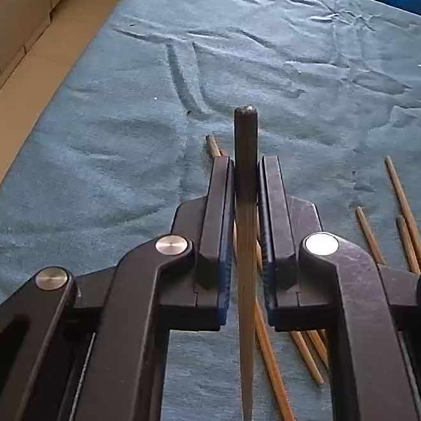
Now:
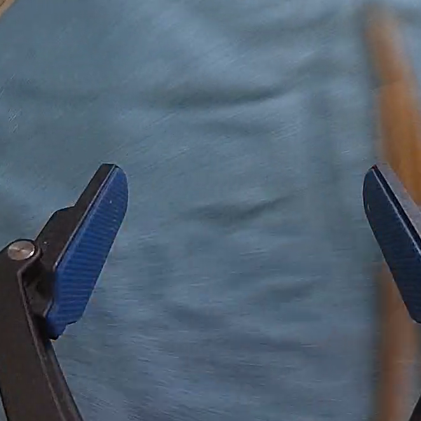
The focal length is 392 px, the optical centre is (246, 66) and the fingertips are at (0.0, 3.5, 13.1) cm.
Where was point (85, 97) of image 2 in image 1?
[61, 226]
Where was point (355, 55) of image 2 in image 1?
[206, 175]
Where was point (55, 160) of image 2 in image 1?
[55, 260]
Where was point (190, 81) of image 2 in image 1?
[114, 208]
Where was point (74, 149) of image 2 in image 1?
[64, 253]
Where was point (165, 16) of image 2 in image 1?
[93, 175]
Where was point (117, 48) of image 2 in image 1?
[71, 196]
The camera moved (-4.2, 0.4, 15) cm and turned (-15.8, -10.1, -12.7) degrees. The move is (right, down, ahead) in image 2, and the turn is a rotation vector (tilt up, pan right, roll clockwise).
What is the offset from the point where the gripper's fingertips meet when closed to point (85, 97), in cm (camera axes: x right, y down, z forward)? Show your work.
Match in image 1: (61, 226)
Lens distortion: too large to triangulate
Estimated depth ≈ 16.1 cm
Right of the camera ≈ -7.1 cm
Down from the camera ≈ 1.4 cm
Offset = (right, down, depth) − fingertips = (-7.1, 1.4, 16.1) − (0.0, 3.5, 13.1) = (-7.1, -2.1, 3.0) cm
Is that point where the fingertips would close? no
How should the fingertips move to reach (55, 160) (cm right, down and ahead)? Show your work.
Match in image 1: (55, 260)
Lens distortion: too large to triangulate
Estimated depth ≈ 14.6 cm
Right of the camera ≈ -8.0 cm
Down from the camera ≈ 3.9 cm
Offset = (right, down, depth) − fingertips = (-8.0, 3.9, 14.6) − (0.0, 3.5, 13.1) = (-8.0, 0.4, 1.5) cm
Is that point where the fingertips would close? no
